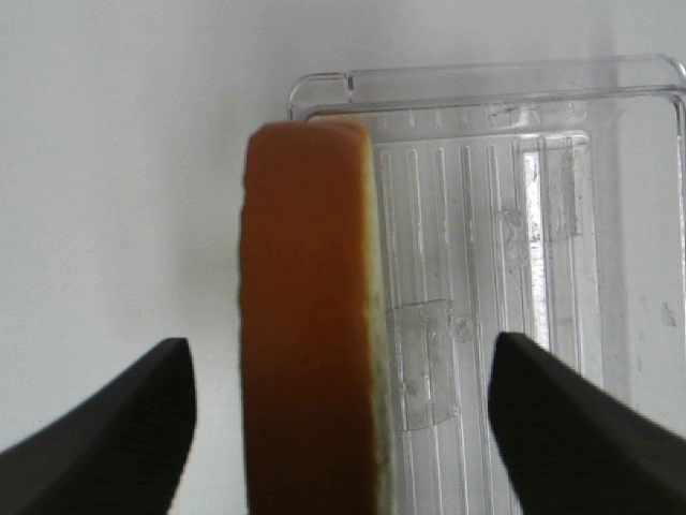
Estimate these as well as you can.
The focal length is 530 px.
Cam view up-or-down from the tool axis for the bread slice at (306, 323): up
